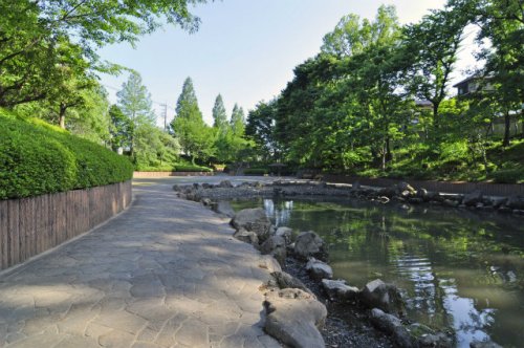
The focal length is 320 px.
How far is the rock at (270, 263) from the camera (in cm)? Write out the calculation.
Opposite edges: (259, 259), (282, 269)
Real span ≈ 39.8 cm
Span in pixels = √((282 − 259)² + (269 − 259)²) = 25 px
Depth = focal length × real span / span in pixels = 320 × 39.8 / 25 = 509.4 cm
